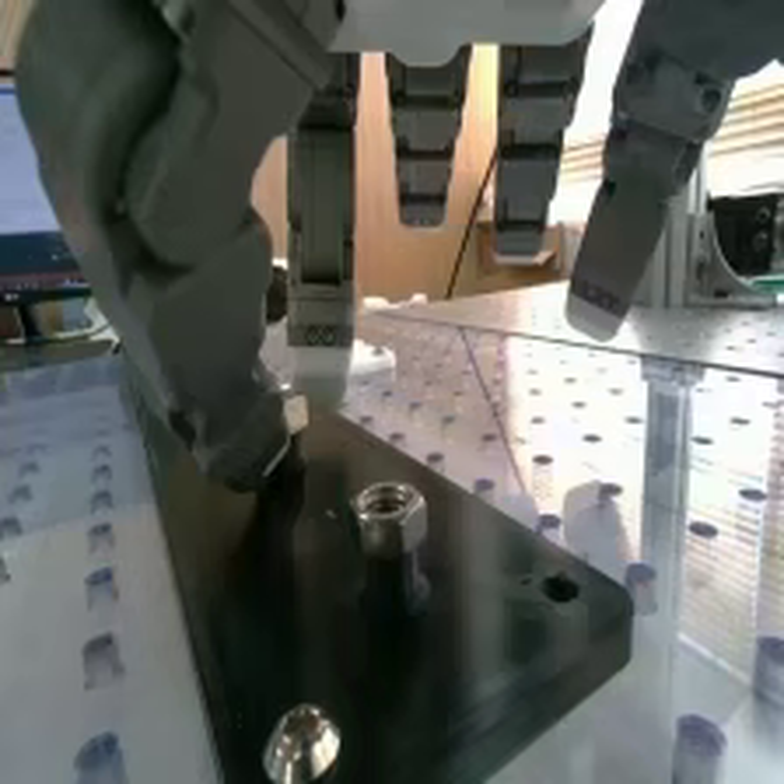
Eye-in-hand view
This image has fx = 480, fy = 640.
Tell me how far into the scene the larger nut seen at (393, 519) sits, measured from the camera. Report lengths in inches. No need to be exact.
3 in from the camera.

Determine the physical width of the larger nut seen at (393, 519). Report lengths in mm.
12 mm wide.

